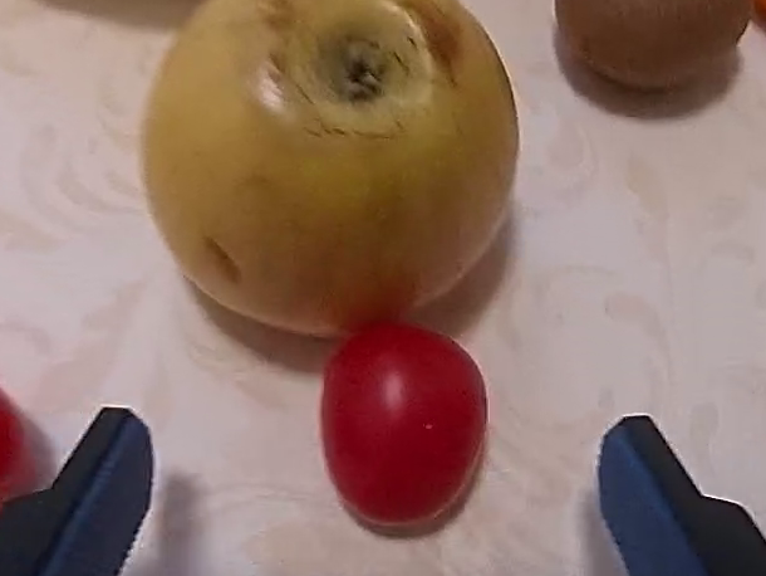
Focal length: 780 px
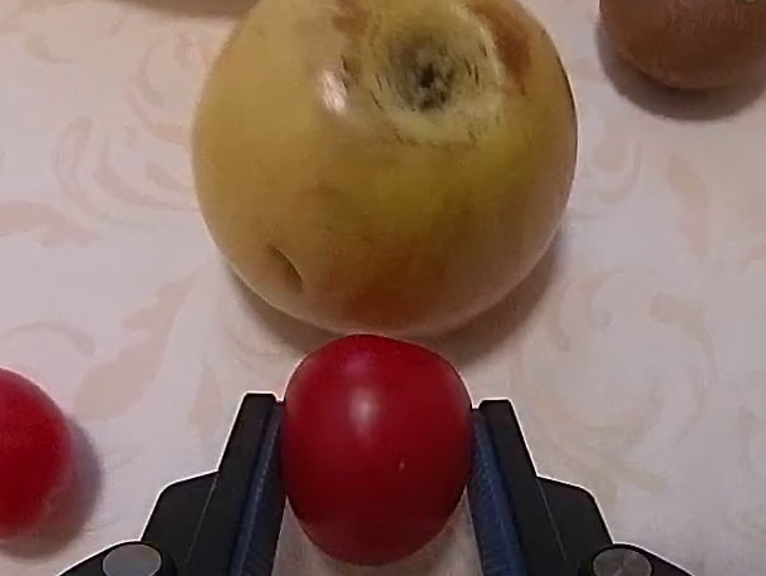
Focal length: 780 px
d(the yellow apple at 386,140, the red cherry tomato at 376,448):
0.045 metres.
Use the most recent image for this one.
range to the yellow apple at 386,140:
0.115 metres.
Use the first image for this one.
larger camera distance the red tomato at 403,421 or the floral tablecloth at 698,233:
The floral tablecloth.
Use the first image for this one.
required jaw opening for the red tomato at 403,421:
0.029 metres.
